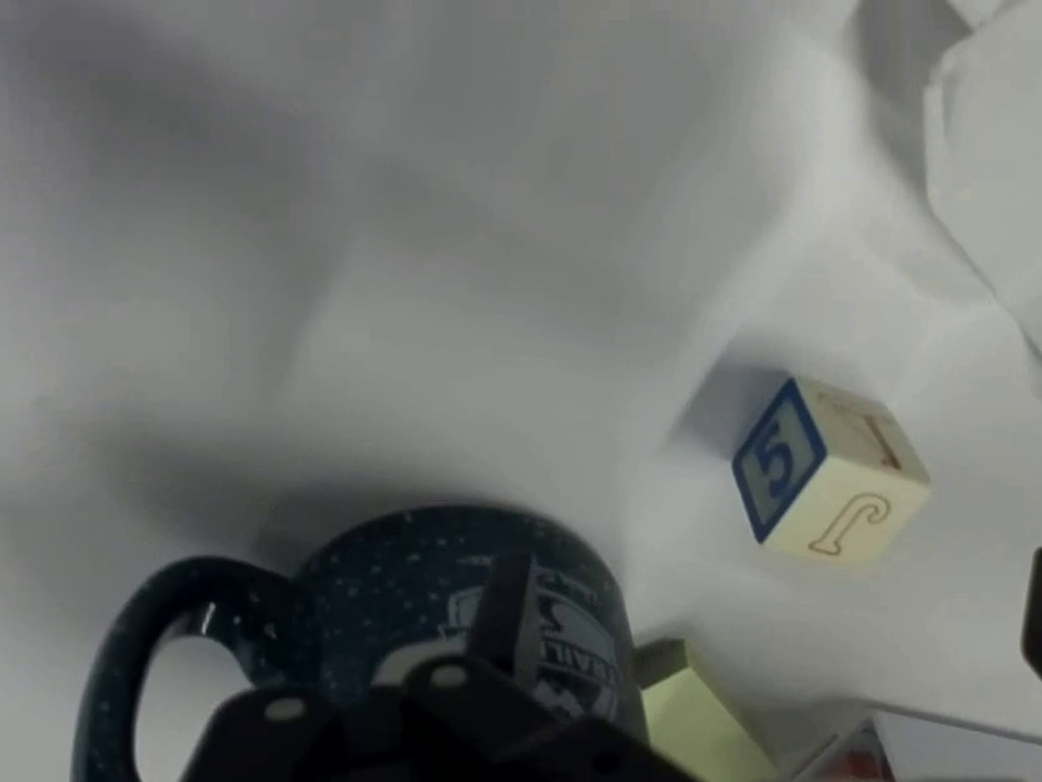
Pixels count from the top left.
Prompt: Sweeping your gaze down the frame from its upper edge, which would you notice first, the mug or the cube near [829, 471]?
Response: the cube

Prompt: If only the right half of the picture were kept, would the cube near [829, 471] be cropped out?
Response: no

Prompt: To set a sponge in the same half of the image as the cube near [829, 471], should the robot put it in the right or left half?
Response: right

